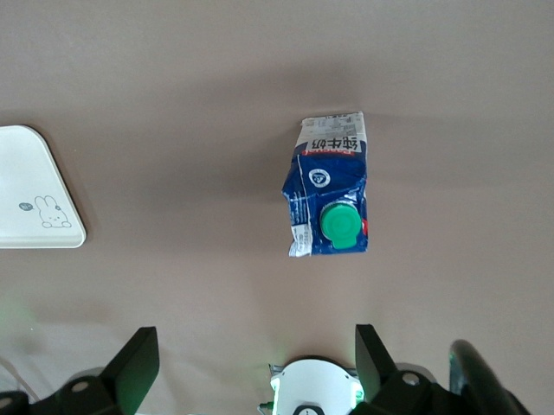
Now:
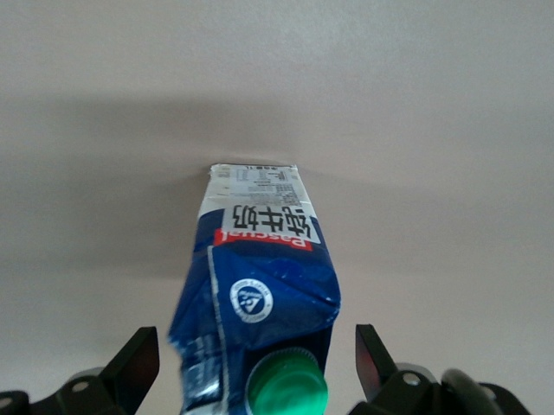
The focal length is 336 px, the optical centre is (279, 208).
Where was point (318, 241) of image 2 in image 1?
[360, 151]
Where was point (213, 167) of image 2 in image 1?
[303, 120]
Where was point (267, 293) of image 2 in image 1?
[327, 175]
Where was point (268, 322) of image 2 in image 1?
[328, 187]
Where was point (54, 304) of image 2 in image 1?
[213, 224]
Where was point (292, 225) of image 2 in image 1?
[346, 145]
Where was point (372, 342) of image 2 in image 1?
on the gripper
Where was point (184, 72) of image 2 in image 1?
[278, 58]
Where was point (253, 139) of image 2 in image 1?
[328, 97]
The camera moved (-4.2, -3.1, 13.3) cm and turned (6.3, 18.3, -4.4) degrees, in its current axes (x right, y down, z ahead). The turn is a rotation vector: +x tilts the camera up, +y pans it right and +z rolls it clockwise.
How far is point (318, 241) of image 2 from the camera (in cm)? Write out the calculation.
Match in image 1: (360, 151)
Lens distortion: small
Without the rotation = (360, 151) rotated by (-6.3, -18.3, 4.4) degrees = (253, 192)
Parallax in x = 253 − 318 = -65 px
Pixels from centre = 253 − 279 = -26 px
Depth = (focal length × move right − pixels from centre × move ahead) ÷ parallax = (336 × (-4.2) − (-26) × 13.3) ÷ (-65) = (-1411.2 − (-345.8)) ÷ (-65) = -1065.4 ÷ (-65) = 16.4 cm
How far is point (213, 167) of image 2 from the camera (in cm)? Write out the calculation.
Match in image 1: (303, 120)
Lens distortion: small
Without the rotation = (303, 120) rotated by (-6.3, -18.3, 4.4) degrees = (200, 155)
Parallax in x = 200 − 213 = -13 px
Pixels from centre = 200 − 279 = -79 px
Depth = (focal length × move right − pixels from centre × move ahead) ÷ parallax = (336 × (-4.2) − (-79) × 13.3) ÷ (-13) = (-1411.2 − (-1050.7)) ÷ (-13) = -360.5 ÷ (-13) = 27.7 cm
